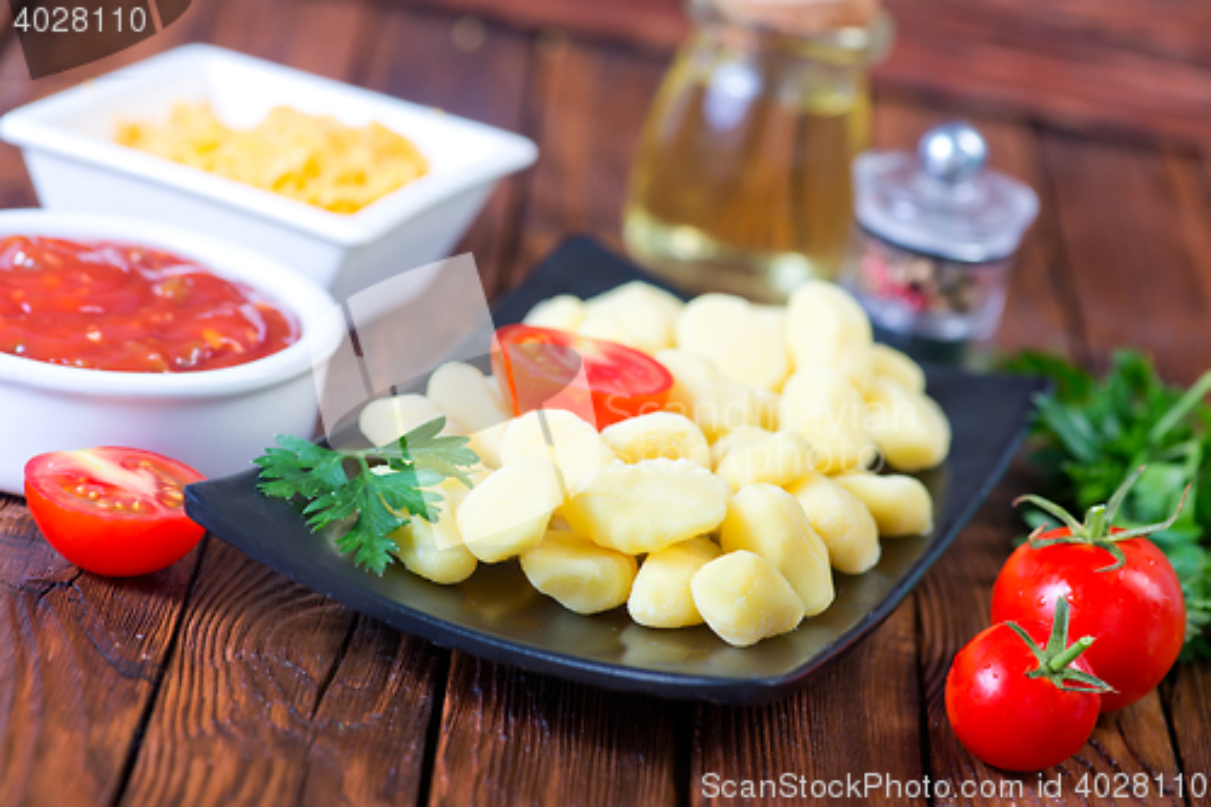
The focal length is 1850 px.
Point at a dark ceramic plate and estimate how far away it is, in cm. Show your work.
Position in the image: (609, 633)
Edge pixels: (194, 517), (986, 495)
Apparent span = sqrt((986 - 194)**2 + (517 - 495)**2) = 792 px
Real span ~ 20.5 cm
Distance from the camera = focal length * real span / apparent span = 1850 * 20.5 / 792 = 47.9 cm
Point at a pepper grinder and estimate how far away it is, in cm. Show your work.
Position in the image: (936, 238)
Edge pixels: (923, 340), (950, 122)
Apparent span = sqrt((950 - 923)**2 + (340 - 122)**2) = 220 px
Real span ~ 8.4 cm
Distance from the camera = focal length * real span / apparent span = 1850 * 8.4 / 220 = 70.6 cm
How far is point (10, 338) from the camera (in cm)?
50.7
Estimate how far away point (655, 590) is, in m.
0.481
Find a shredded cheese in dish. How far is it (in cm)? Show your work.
Position in the image: (287, 153)
Edge pixels: (117, 132), (425, 173)
Apparent span = sqrt((425 - 117)**2 + (173 - 132)**2) = 311 px
Real span ~ 10.6 cm
Distance from the camera = focal length * real span / apparent span = 1850 * 10.6 / 311 = 63.1 cm
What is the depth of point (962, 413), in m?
0.639
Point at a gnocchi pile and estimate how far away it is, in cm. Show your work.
Position in the image: (691, 466)
Edge pixels: (395, 534), (948, 432)
Apparent span = sqrt((948 - 395)**2 + (534 - 432)**2) = 562 px
Real span ~ 15.6 cm
Distance from the camera = focal length * real span / apparent span = 1850 * 15.6 / 562 = 51.4 cm
